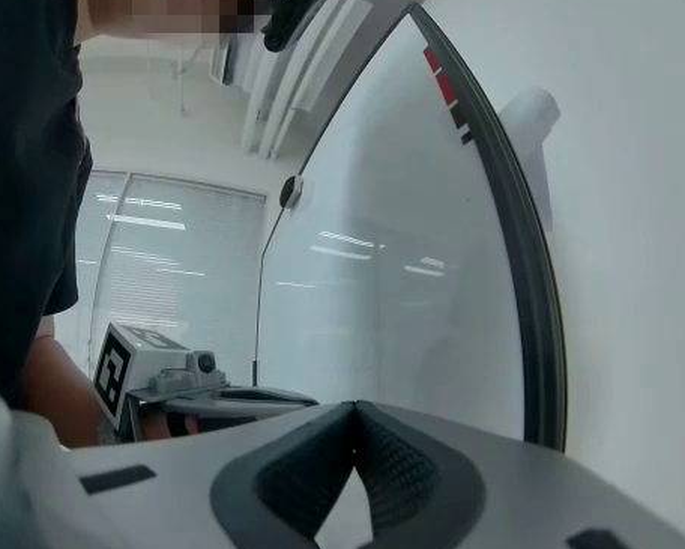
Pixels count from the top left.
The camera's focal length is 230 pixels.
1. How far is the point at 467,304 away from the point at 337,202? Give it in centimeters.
That's roughly 27.5 centimeters.
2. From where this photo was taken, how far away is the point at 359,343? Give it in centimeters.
Looks like 24.6 centimeters.
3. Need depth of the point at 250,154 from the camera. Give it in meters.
1.738 meters or so.
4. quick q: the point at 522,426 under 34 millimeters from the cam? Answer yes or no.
No.
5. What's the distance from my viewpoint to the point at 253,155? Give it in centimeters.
The camera is 174.5 centimeters from the point at 253,155.
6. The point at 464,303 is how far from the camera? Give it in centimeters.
Around 13.5 centimeters.
